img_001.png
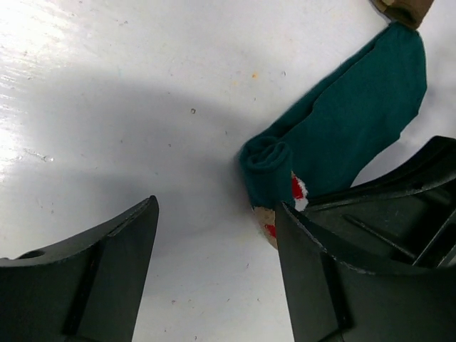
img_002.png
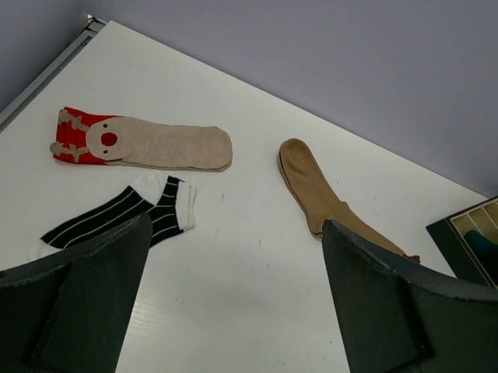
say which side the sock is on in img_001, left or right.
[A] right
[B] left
[A]
